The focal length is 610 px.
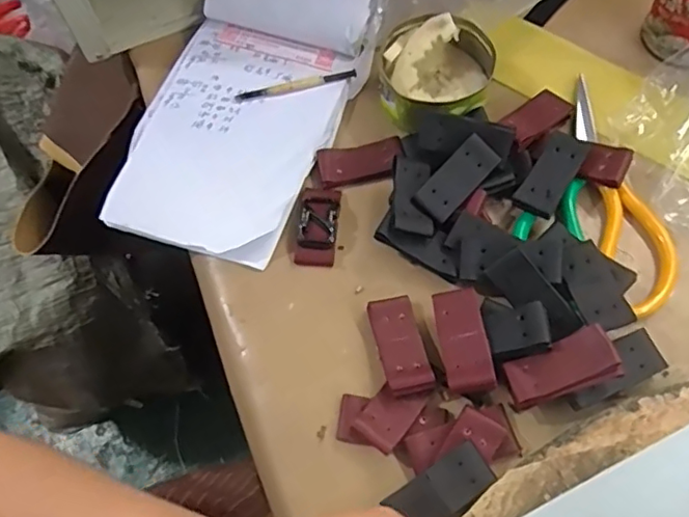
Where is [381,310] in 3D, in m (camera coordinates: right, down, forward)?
(0.023, 0.033, 0.381)

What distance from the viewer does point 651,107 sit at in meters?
0.412

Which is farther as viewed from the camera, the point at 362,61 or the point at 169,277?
the point at 169,277

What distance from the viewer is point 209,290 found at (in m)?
0.403

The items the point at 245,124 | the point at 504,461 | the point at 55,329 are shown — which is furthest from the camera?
the point at 55,329

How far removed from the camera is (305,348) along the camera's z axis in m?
0.383

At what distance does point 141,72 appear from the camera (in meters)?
0.498

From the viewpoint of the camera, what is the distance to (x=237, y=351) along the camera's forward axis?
1.253 ft

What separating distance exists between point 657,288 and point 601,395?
0.283 feet

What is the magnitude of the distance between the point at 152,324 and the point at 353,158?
0.503m

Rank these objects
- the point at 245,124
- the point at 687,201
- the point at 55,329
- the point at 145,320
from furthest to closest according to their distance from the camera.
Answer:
the point at 145,320 > the point at 55,329 > the point at 245,124 > the point at 687,201

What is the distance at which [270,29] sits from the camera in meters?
0.475

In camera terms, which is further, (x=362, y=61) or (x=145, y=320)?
(x=145, y=320)

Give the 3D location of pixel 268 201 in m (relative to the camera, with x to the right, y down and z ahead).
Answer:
(-0.052, -0.039, 0.416)

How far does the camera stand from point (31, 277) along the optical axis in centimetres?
73.7

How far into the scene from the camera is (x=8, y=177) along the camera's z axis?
0.737 m

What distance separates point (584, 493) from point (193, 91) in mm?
373

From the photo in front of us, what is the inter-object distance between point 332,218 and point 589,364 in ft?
0.605

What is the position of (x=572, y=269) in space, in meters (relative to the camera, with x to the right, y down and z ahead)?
(0.142, 0.007, 0.377)

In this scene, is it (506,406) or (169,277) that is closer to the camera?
(506,406)

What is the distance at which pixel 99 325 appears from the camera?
782mm

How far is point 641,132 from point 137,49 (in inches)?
15.44

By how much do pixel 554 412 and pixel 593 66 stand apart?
0.886 ft
